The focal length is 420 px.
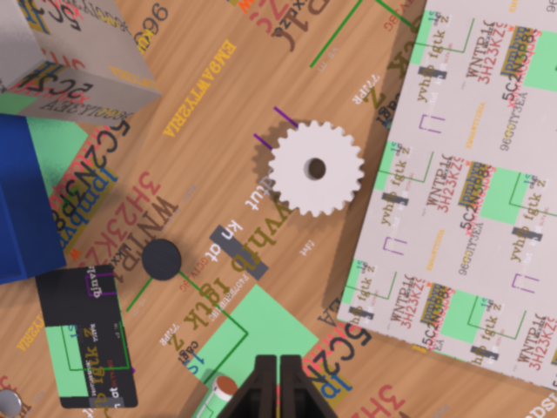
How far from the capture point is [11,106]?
0.160 metres

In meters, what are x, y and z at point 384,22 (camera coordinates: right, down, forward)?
(0.048, -0.085, 0.191)

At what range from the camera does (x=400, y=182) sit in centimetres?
18.6

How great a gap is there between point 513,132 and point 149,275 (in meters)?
0.193

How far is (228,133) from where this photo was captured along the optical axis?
0.214m

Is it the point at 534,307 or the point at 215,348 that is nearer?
the point at 534,307

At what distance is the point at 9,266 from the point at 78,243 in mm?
50

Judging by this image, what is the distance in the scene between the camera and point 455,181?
18.1cm

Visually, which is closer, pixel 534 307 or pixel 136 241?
pixel 534 307

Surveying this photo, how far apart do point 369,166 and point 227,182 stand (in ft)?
0.236

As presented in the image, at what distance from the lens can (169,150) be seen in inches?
8.77

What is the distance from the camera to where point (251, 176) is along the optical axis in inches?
8.42

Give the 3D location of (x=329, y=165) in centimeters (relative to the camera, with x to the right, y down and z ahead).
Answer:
(2.3, -2.0, 18.9)

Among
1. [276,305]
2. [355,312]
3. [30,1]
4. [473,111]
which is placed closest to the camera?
[30,1]

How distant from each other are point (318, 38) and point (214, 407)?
7.55 inches

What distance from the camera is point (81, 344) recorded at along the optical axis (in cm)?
24.9

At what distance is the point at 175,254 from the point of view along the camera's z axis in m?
0.227

